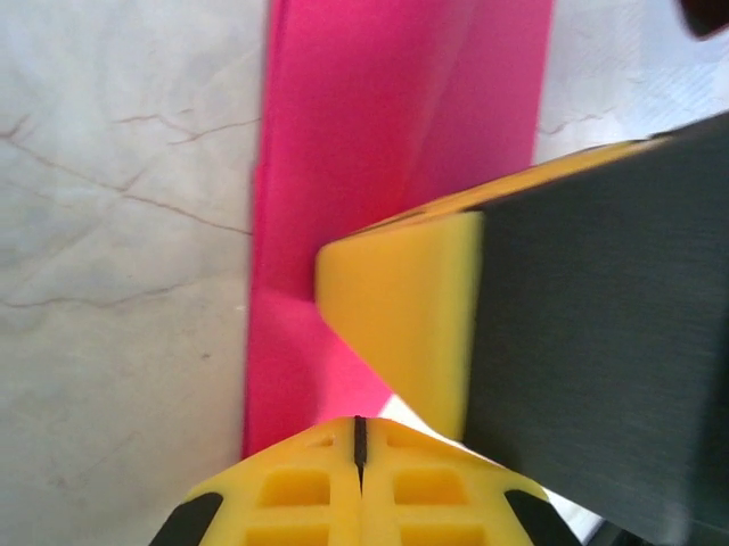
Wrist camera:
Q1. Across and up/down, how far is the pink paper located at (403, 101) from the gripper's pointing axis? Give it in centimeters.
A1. right by 1.0 cm and up by 6.3 cm

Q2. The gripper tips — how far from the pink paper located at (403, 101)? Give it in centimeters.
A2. ~7.5 cm

